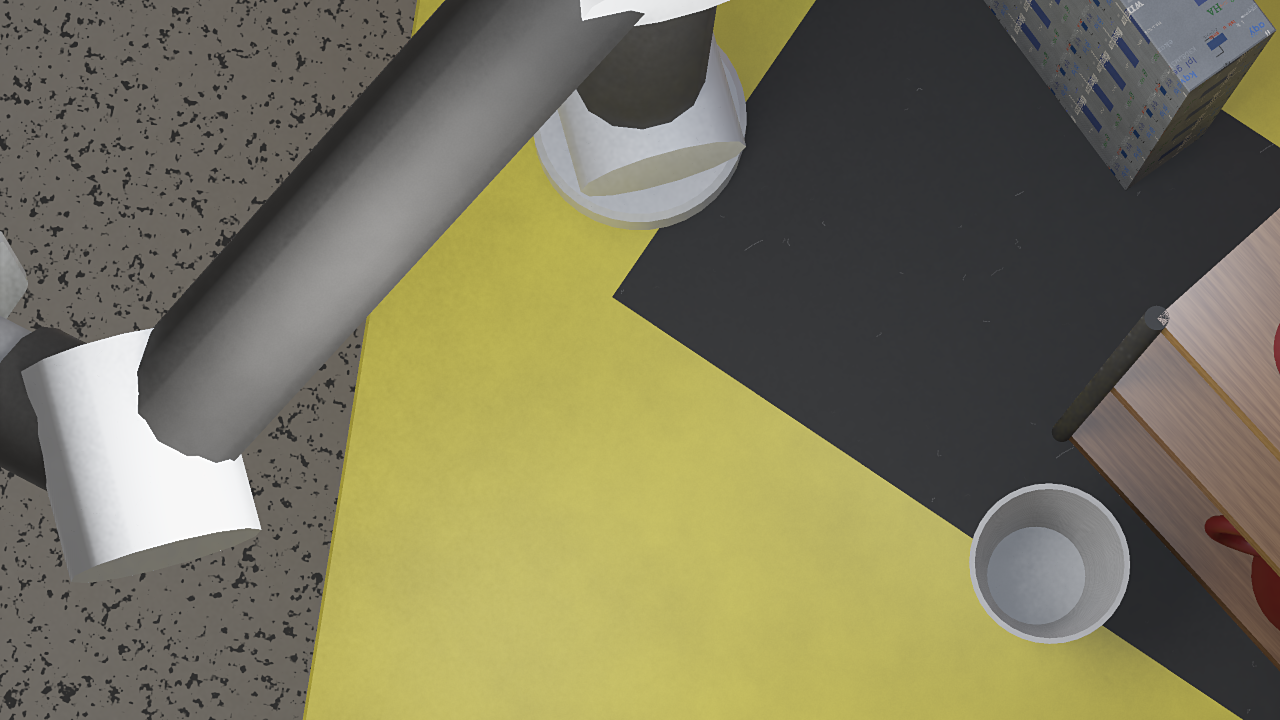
Question: Is pixel <1182, 124> nearer the camera than pixel <265, 362>, or is it the reverse?
Answer: pixel <265, 362>

Question: How far away does pixel <160, 243> sit from the point where this was shot (feet)?
Answer: around 10 feet

Question: What's the depth of the cup near <1049, 563> in this frame (feet)?
Answer: around 7 feet

Question: Need to know if pixel <381, 219> is further from the camera than pixel <721, 190>.
Answer: no

Question: For this image, determine the depth of pixel <812, 578>. Answer in feet.
Answer: around 7 feet

Question: I'm wondering how far the cup near <1049, 563> is from pixel <381, 219>. Answer in feet.
Answer: around 2 feet

Question: What's the z-distance of pixel <1270, 465> from the camera (feet)?
Answer: around 7 feet

